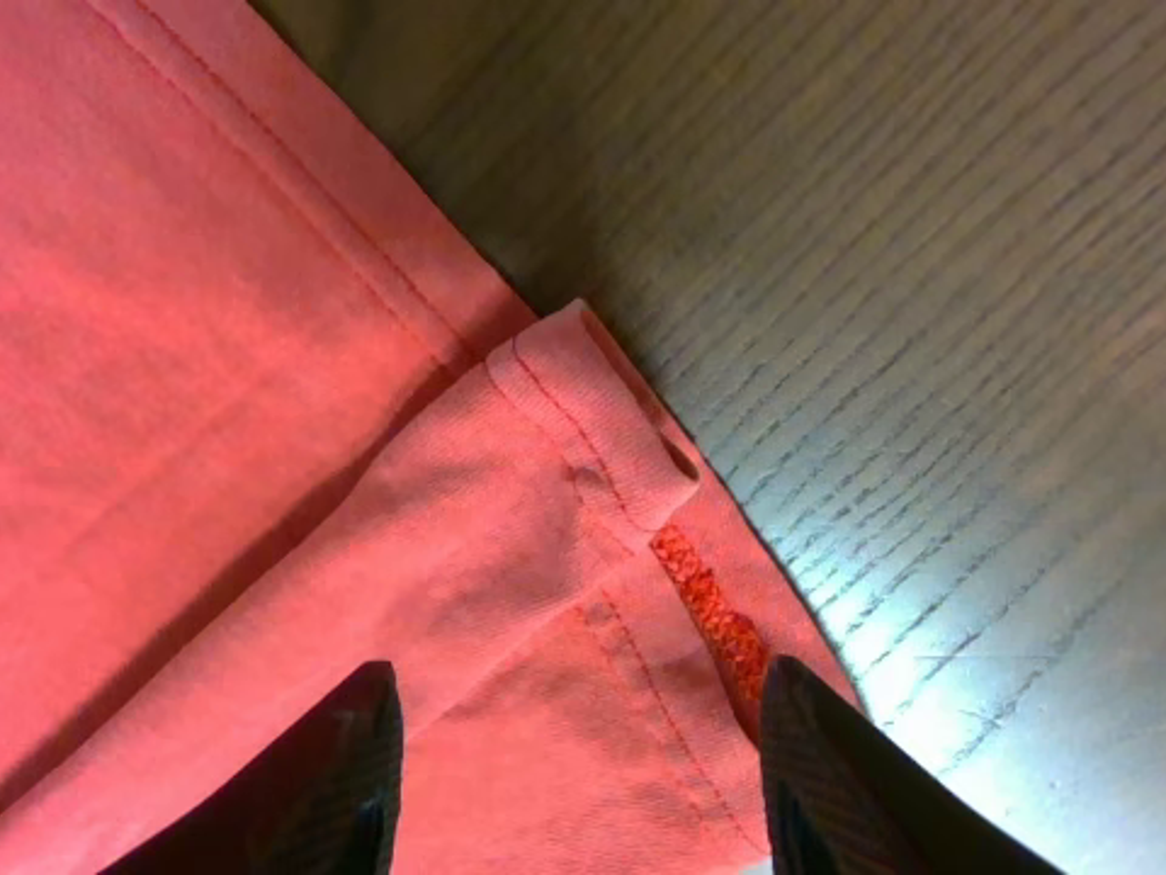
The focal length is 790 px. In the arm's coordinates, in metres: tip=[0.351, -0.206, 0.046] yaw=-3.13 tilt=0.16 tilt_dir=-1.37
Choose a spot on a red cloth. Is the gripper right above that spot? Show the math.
Red cloth: at (159, 506)
Spot straight below the gripper: (584, 558)
Gap right in the image ≈ -0.082 m
Gap up in the image ≈ 0.004 m
Image right, in the arm's axes = (cos(yaw), sin(yaw)) = (cos(-3.13), sin(-3.13)) = (-1.000, -0.012)
Image up, in the arm's axes = (-sin(yaw), cos(yaw)) = (0.012, -1.000)
Move = gap right · image right + gap up · image up = -0.082 · (-1.000, -0.012) + 0.004 · (0.012, -1.000) = (0.082, -0.003) m
New position = tip + move = (0.351, -0.206) + (0.082, -0.003) = (0.433, -0.209) m
Distance to move = √(0.082² + (-0.003)²) = 0.082 m
Lined up (within 0.02 m)? 0.082 ≥ 0.02, so no
